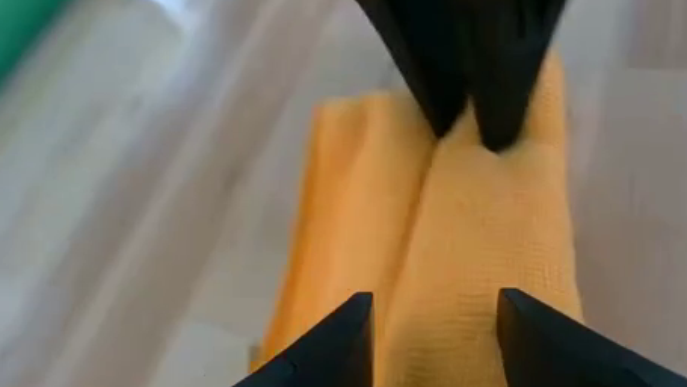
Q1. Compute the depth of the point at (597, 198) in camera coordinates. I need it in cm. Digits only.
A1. 15.5

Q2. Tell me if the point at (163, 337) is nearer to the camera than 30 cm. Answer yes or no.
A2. yes

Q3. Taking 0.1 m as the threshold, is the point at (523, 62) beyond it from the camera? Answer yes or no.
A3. yes

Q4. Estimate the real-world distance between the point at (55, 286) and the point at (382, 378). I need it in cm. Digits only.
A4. 17.4

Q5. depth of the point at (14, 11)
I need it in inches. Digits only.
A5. 13.5

